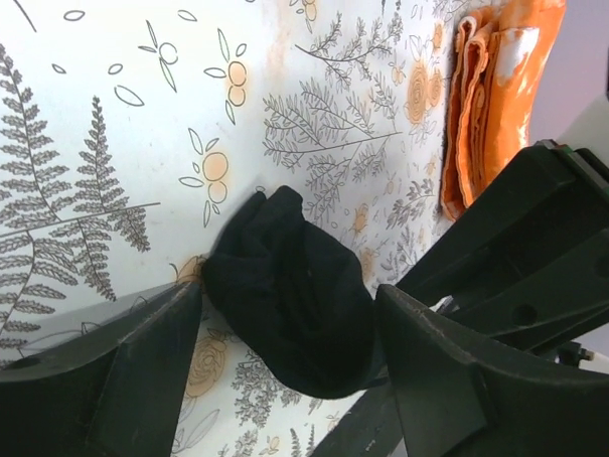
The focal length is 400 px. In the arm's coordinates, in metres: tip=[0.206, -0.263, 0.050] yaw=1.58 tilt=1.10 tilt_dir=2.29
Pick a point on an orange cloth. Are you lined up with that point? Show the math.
Orange cloth: at (503, 49)
Spot straight below the gripper: (287, 292)
Offset right in the picture: about 0.285 m
Offset up in the picture: about 0.131 m
Picture right, in the arm's axes = (cos(yaw), sin(yaw)) = (cos(1.58), sin(1.58)) = (-0.009, 1.000)
Picture up, in the arm's axes = (-sin(yaw), cos(yaw)) = (-1.000, -0.009)
Move = offset right * picture right + offset up * picture up = 0.285 * (-0.009, 1.000) + 0.131 * (-1.000, -0.009) = (-0.134, 0.284) m
Goal = tip + move = (0.206, -0.263) + (-0.134, 0.284) = (0.072, 0.021) m
Length of the move = sqrt((-0.134)^2 + 0.284^2) = 0.314 m
Lined up (within 0.02 m)? 0.314 >= 0.02, so no
